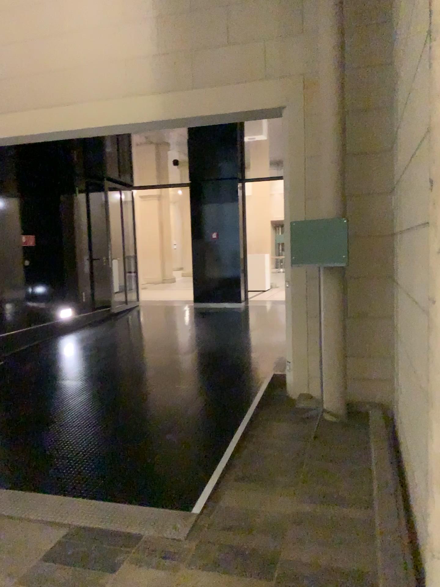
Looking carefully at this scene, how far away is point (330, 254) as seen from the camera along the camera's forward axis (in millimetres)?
4141

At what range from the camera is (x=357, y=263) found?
4875mm

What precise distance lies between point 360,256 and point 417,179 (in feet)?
8.64

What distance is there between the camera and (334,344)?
4410 millimetres

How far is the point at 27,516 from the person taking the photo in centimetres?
291

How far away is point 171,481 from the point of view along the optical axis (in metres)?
3.27

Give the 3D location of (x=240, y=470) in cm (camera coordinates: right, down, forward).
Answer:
(14, 127, 348)

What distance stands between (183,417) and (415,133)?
2.92m

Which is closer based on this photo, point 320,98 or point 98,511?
point 98,511

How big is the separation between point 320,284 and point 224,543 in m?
2.41

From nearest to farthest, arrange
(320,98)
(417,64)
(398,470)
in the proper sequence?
(417,64), (398,470), (320,98)

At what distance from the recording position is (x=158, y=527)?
2781mm

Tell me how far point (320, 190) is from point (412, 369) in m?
2.14

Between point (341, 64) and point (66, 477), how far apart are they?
12.9 ft

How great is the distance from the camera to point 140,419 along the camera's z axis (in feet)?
13.9

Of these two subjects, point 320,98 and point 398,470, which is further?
point 320,98

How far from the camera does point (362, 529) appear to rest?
267 centimetres

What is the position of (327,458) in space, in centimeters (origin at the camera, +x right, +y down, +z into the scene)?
(79, 123, 361)

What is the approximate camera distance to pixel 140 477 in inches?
131

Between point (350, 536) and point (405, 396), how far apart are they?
0.85 metres

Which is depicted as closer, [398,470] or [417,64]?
[417,64]

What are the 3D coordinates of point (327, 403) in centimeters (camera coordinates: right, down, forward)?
(98, 103, 449)

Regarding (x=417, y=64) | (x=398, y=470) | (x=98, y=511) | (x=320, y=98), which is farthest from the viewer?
(x=320, y=98)
